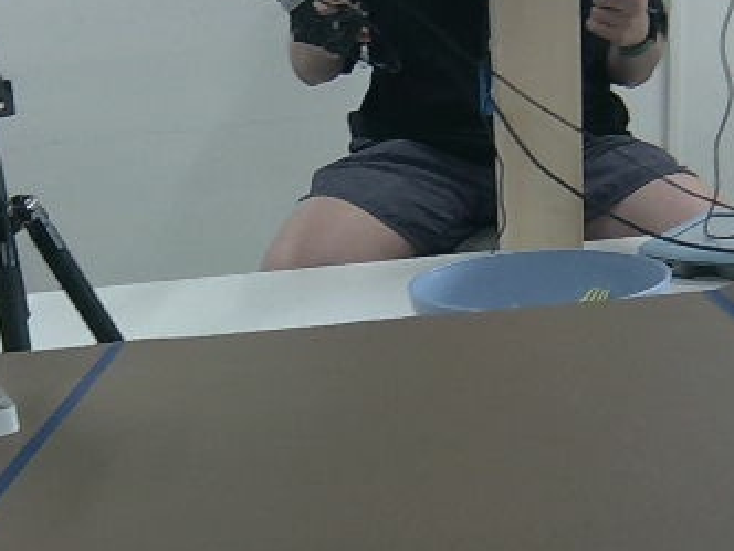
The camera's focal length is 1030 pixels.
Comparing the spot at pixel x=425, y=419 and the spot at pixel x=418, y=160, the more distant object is the spot at pixel x=418, y=160.
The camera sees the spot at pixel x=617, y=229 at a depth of 1.46 m.
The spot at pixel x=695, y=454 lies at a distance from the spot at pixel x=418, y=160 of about 1.14 m.
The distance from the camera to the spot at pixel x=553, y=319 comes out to 0.66 m.
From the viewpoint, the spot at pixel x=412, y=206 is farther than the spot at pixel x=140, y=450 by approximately 0.99 m.
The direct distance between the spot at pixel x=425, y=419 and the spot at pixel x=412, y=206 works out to 1.00 m.
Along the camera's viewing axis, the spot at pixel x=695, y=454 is 0.44 m out.
